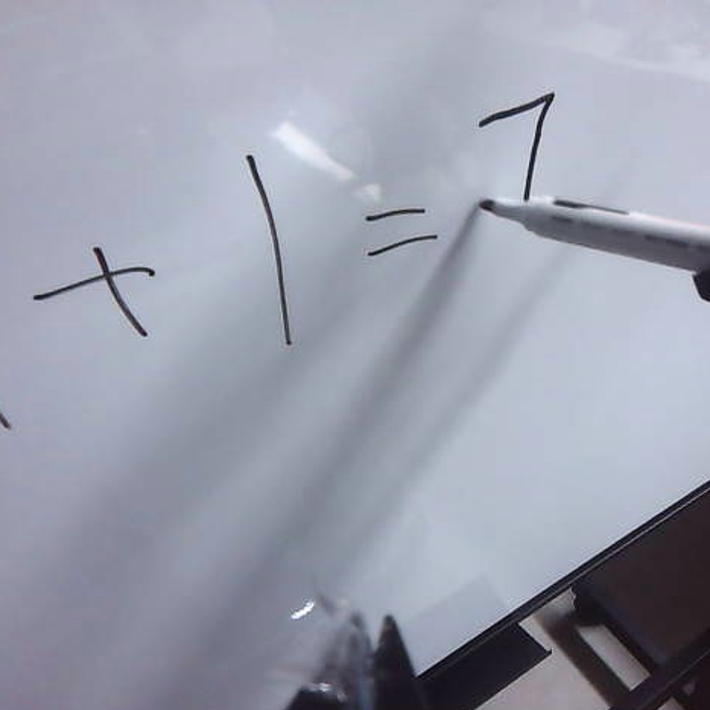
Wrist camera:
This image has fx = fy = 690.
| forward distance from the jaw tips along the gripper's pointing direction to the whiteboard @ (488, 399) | 22.6 centimetres |
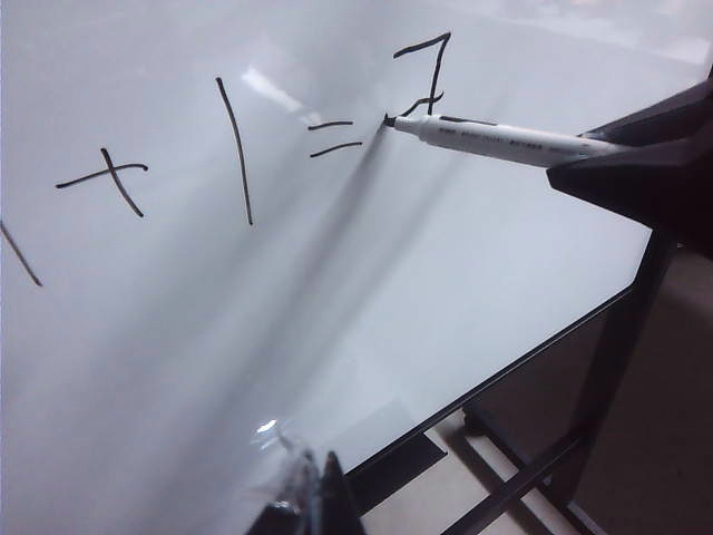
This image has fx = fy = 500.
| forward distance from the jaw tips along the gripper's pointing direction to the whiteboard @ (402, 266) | 23.0 centimetres |
